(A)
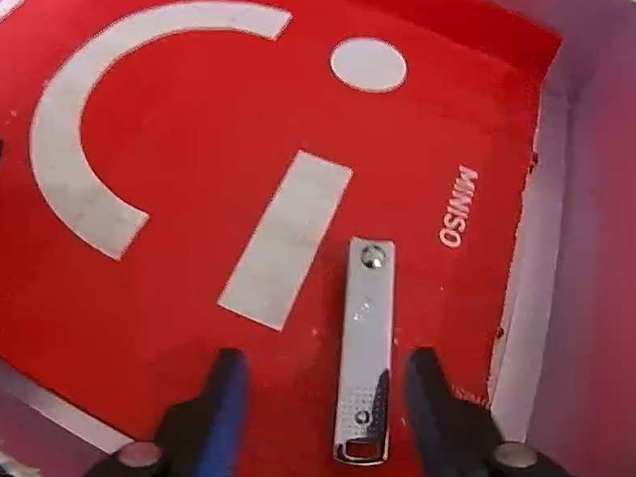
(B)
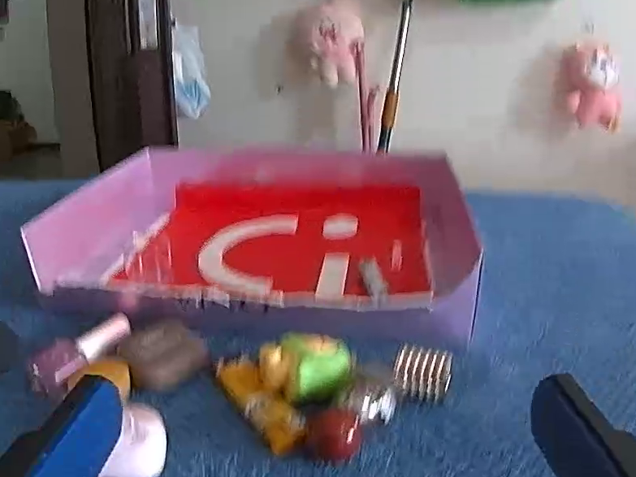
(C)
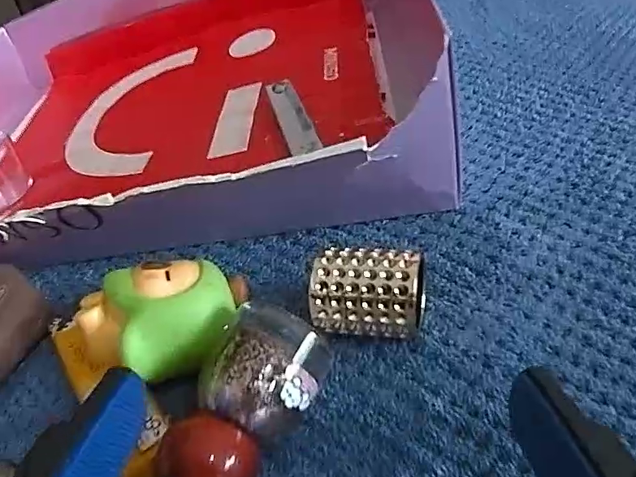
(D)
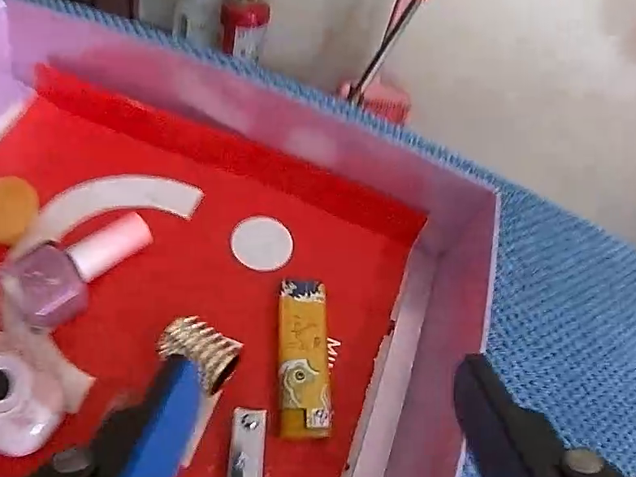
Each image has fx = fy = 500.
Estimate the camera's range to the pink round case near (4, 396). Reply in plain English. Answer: Roughly 6.2 in from the viewpoint.
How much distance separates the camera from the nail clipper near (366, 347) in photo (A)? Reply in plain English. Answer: About 5.2 in from the camera.
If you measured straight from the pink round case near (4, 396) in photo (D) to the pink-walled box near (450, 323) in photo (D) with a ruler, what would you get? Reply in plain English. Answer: Estimated: 7.6 in.
